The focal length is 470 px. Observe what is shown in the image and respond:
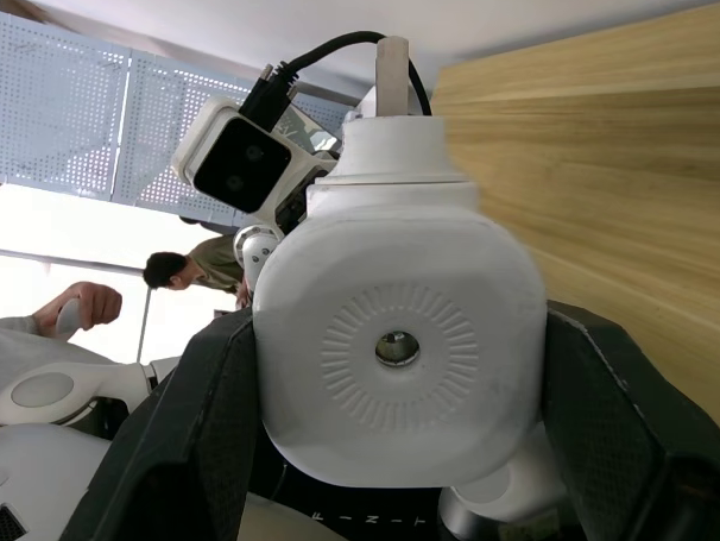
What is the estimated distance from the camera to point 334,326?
86mm

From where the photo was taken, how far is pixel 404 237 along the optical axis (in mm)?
82

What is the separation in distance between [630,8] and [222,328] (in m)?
0.467

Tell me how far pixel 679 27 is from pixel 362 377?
1.349 ft

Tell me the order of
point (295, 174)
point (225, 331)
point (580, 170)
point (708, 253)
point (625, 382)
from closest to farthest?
point (625, 382)
point (225, 331)
point (295, 174)
point (708, 253)
point (580, 170)

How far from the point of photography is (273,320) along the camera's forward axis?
0.085 m

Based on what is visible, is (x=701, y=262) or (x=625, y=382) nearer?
(x=625, y=382)

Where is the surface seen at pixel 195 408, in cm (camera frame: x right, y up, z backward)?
(-2.2, -1.9, -6.3)

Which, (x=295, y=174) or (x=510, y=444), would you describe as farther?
(x=295, y=174)

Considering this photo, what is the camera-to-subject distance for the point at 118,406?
0.328 meters

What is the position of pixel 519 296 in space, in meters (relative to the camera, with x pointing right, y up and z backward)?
(0.029, -0.005, -0.084)

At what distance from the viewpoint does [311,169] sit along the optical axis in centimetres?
23.1

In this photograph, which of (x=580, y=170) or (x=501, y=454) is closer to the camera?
(x=501, y=454)

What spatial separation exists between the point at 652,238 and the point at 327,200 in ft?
1.117

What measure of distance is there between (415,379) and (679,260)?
319 millimetres

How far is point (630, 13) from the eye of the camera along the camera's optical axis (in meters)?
0.399

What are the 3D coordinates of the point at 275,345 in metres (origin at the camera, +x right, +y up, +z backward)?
(-0.016, -0.014, -0.087)

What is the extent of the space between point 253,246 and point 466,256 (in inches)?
10.91

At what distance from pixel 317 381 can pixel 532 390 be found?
0.042 m

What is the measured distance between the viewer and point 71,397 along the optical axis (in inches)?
12.22

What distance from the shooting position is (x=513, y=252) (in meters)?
0.083

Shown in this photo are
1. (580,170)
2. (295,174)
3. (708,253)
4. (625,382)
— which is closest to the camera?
(625,382)

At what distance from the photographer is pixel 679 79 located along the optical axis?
344 mm
